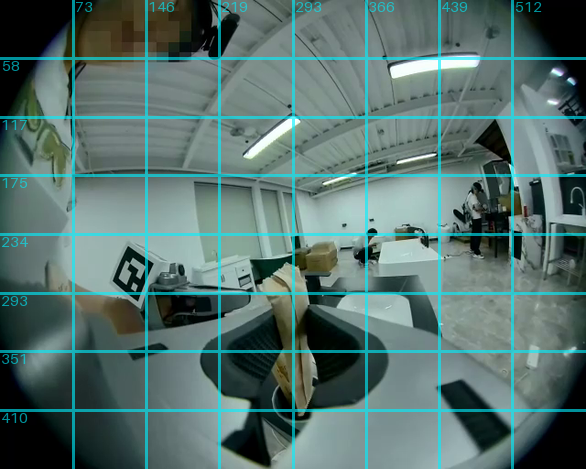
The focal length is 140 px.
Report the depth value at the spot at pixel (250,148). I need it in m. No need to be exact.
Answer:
2.1 m
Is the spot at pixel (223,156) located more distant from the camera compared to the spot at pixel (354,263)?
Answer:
nope
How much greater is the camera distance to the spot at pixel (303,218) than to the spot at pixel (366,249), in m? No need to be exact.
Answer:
2.1 m
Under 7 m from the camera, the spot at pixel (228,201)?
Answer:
yep
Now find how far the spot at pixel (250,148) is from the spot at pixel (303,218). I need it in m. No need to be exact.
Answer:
3.4 m
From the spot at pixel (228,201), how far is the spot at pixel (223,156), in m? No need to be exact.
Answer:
1.2 m
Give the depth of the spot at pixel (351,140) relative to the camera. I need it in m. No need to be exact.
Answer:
2.8 m
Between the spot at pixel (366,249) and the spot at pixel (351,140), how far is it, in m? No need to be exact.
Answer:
2.7 m
